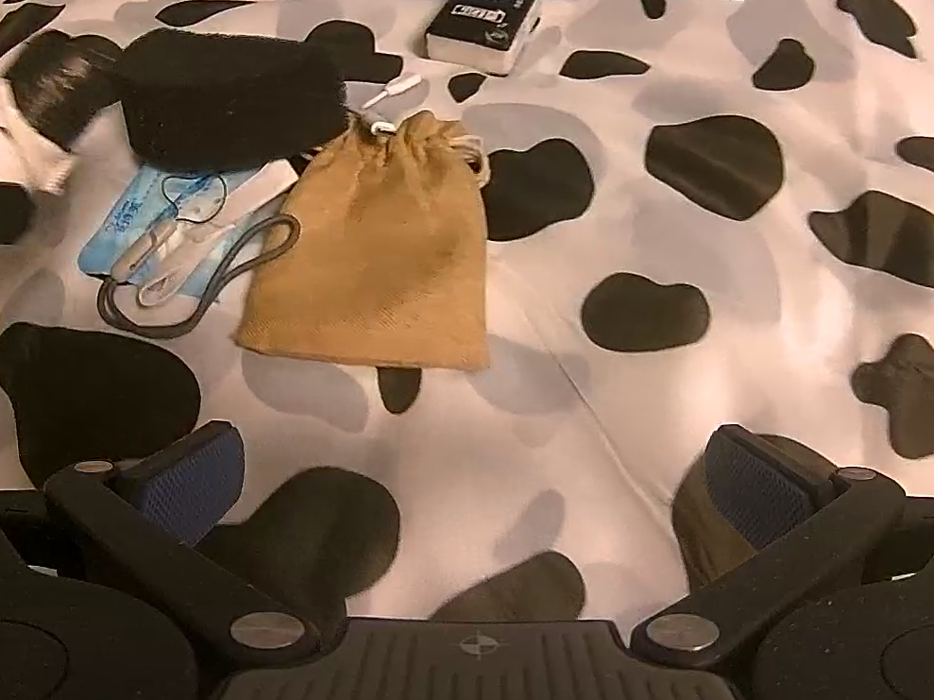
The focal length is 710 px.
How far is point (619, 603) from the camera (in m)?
0.202
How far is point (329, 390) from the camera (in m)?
0.256
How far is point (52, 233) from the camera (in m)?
0.299
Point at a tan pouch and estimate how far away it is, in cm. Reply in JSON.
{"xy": [384, 269], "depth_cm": 28.1}
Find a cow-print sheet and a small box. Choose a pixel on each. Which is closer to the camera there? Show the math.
Cow-print sheet: pixel (830, 205), depth ≈ 30.8 cm
Small box: pixel (489, 18), depth ≈ 38.6 cm
Depths: 30.8 < 38.6
Answer: cow-print sheet
